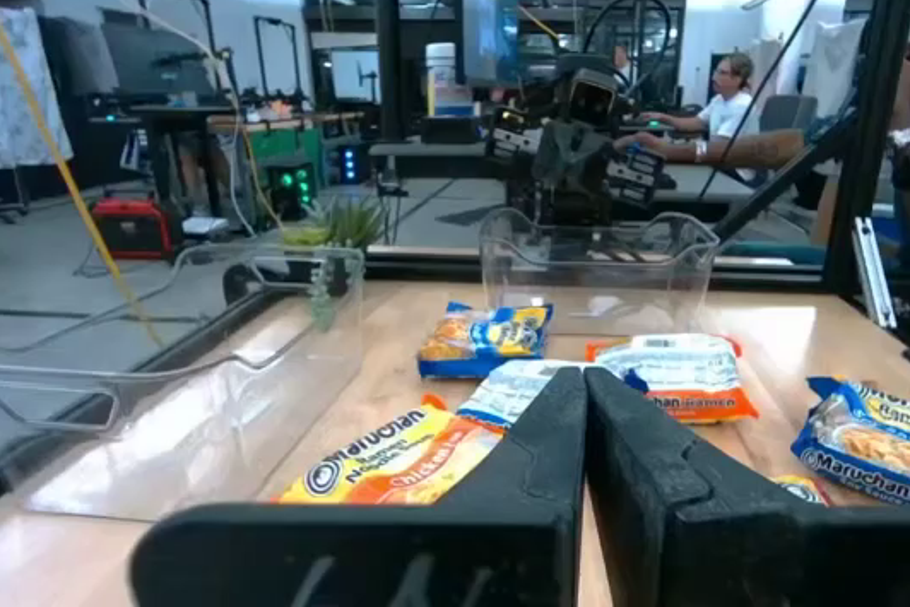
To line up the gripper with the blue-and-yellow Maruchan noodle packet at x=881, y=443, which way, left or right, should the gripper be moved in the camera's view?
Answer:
Right.
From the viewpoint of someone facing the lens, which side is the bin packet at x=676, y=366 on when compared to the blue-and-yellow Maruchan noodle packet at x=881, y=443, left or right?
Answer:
Right.
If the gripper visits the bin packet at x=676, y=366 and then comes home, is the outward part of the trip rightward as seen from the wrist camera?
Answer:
Yes.
